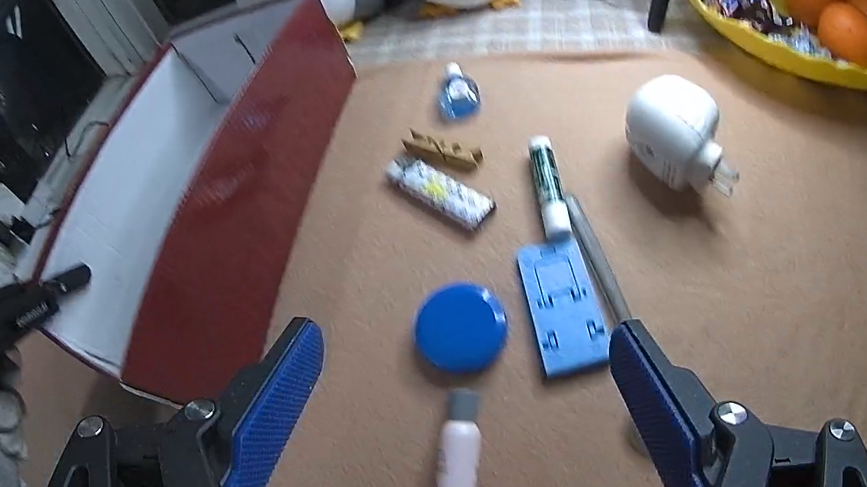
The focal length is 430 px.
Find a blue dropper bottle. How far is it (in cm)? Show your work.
Location: (458, 92)
Opposite edges: (437, 93), (479, 89)
Span in pixels = √((479 - 437)² + (93 - 89)²) = 42 px
Physical span ≈ 3.3 cm
Distance from the camera = focal length × physical span / span in pixels = 430 × 3.3 / 42 = 33.8 cm
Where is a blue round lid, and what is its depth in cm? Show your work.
Location: (458, 328)
Opposite edges: (414, 328), (507, 328)
Span in pixels = 507 - 414 = 93 px
Physical span ≈ 5.0 cm
Distance from the camera = focal length × physical span / span in pixels = 430 × 5.0 / 93 = 23.1 cm
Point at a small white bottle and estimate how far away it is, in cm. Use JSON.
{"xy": [455, 462], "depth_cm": 17.7}
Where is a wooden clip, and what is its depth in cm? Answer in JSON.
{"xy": [442, 150], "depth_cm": 29.2}
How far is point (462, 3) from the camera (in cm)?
39.7
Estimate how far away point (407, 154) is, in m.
0.313
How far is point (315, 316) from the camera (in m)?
0.253
